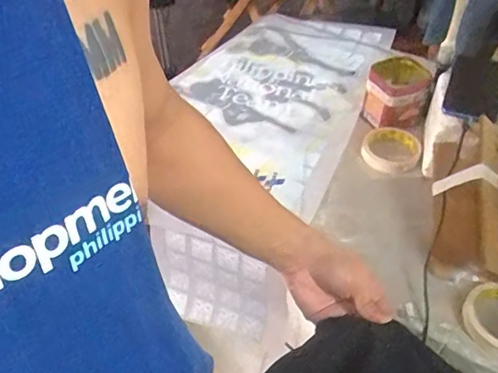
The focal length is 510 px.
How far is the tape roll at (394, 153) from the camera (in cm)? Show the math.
Opposite edges: (360, 150), (421, 150)
Actual size: about 9.9 cm
Size in pixels = 421 - 360 = 61 px
Distance = focal length * actual size / size in pixels = 510 * 9.9 / 61 = 82.8 cm
